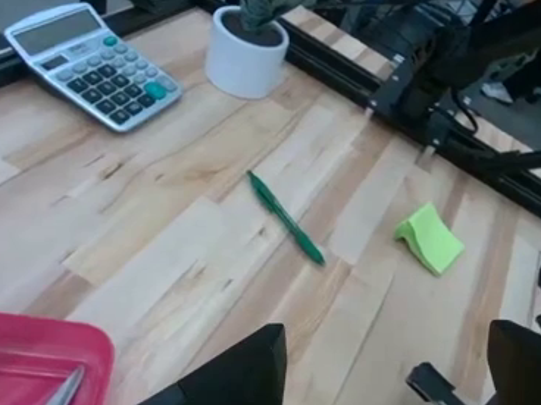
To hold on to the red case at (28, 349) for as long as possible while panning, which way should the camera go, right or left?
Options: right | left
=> left
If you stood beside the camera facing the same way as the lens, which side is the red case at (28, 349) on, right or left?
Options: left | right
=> left
